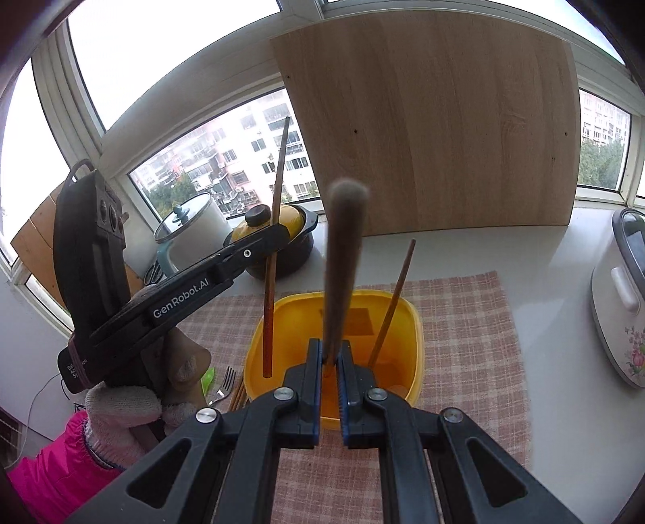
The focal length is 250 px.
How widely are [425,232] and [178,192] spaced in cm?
67.7

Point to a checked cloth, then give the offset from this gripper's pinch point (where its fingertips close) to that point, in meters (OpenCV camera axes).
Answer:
[464,323], offset (0.195, 0.023, 0.176)

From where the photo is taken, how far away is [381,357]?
0.966ft

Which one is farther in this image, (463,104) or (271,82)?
(271,82)

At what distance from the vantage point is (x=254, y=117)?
1.441 ft

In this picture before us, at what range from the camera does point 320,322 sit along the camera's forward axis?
0.857 ft

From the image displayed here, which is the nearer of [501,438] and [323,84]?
[501,438]

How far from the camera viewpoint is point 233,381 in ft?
1.137

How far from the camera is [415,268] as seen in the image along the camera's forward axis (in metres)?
0.397

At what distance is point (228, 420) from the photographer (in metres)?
0.067

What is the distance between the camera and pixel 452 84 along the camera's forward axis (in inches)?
9.94

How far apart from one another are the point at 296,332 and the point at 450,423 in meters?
0.212

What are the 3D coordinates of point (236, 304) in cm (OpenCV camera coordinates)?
(-17.2, 4.7, 45.8)

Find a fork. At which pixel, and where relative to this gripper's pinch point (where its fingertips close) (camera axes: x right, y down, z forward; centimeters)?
[224,383], offset (-16.1, 12.8, 22.0)

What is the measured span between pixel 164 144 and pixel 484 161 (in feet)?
2.323

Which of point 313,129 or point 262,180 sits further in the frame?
point 262,180

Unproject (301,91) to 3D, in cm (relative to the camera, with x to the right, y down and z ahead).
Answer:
(-3.7, -30.3, 31.1)

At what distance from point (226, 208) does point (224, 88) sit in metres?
0.362

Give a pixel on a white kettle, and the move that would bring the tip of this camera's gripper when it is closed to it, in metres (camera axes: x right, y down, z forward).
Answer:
[194, 230], offset (-0.271, -0.140, 0.325)

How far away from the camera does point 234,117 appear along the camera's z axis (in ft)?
1.444

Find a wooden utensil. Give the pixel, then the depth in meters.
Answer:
[393,302], 0.196 meters
